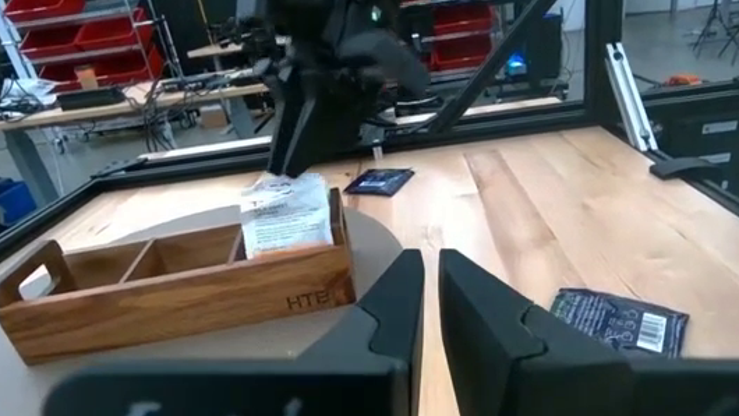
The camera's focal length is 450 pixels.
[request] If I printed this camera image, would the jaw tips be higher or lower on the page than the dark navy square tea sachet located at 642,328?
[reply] In the camera image, the jaw tips appear higher than the dark navy square tea sachet located at 642,328.
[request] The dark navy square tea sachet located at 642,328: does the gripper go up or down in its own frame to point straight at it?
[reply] Go down.
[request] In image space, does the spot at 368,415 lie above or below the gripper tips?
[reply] The spot at 368,415 appears below the gripper tips in the image.
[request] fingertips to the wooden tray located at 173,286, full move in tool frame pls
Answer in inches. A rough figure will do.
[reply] It's 6 in to the left, 4 in down and 7 in forward.
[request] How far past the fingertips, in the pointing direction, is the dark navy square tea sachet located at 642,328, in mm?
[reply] Close to 125 mm.
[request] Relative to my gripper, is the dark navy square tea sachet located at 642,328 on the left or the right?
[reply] Hmm, right.
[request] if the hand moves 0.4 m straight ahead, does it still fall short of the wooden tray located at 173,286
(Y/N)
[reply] N
